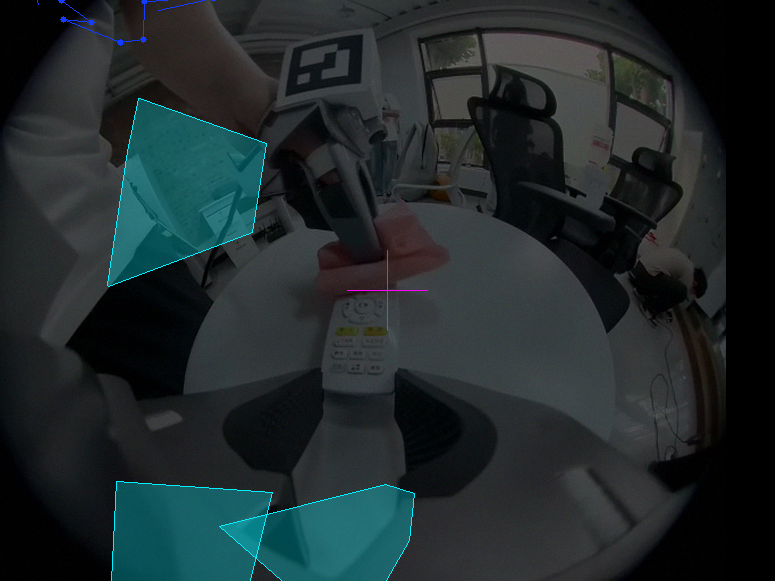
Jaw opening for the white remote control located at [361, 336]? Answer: 2.0 inches
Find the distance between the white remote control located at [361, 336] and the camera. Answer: 4.6 inches
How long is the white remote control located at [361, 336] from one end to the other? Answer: 2.8 inches
